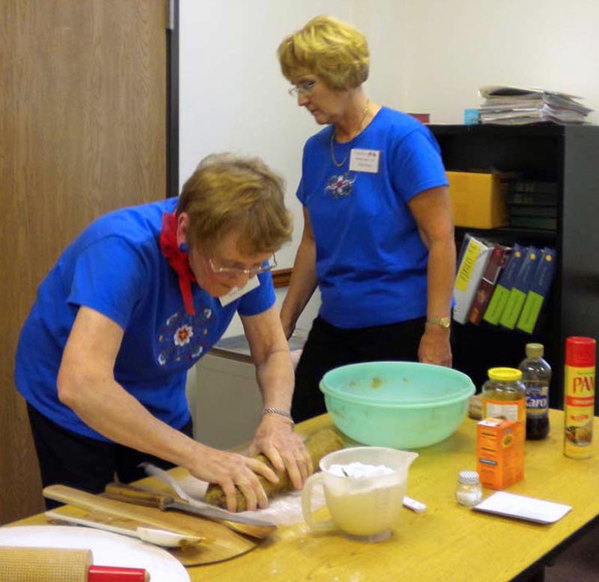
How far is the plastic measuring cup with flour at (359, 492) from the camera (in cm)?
131.4
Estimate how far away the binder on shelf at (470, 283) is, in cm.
340.0
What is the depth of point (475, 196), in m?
3.42
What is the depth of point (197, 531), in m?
1.32
